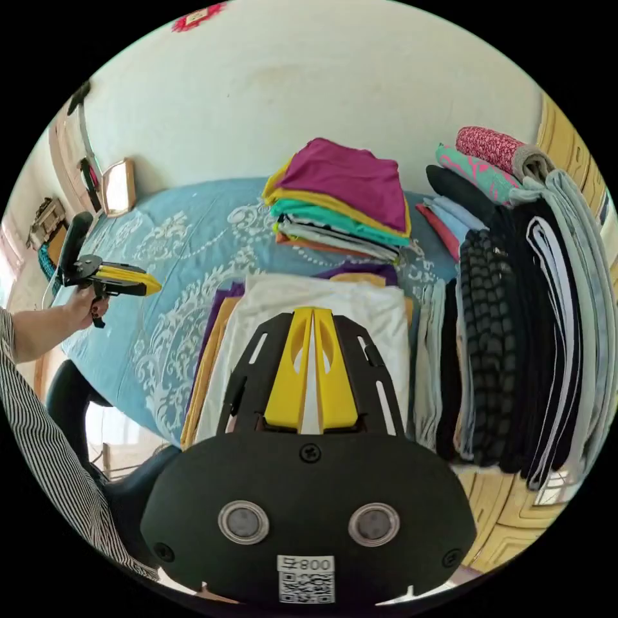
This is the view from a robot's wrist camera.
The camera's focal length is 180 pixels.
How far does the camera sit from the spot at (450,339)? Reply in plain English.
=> The camera is separated from the spot at (450,339) by 14.6 inches.
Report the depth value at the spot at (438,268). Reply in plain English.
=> The distance between the lens and the spot at (438,268) is 23.8 inches.
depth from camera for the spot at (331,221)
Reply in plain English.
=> The spot at (331,221) is at a depth of 18.8 inches.
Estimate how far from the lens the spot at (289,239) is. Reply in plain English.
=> The spot at (289,239) appears at a camera distance of 24.0 inches.
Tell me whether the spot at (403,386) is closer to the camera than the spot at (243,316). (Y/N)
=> Y
